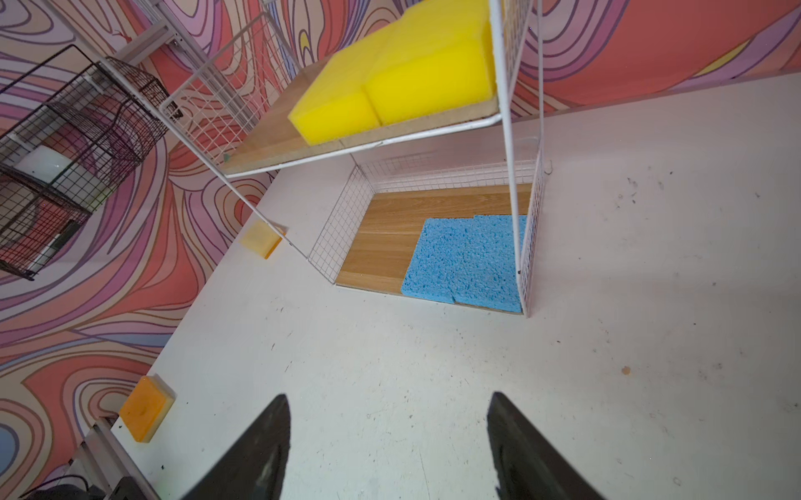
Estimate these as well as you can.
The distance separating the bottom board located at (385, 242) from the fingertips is 0.383 m.
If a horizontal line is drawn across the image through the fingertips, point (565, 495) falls below it.
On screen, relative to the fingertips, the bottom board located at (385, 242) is higher.
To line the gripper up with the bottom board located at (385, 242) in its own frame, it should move 0.007 m to the right and 0.115 m down.
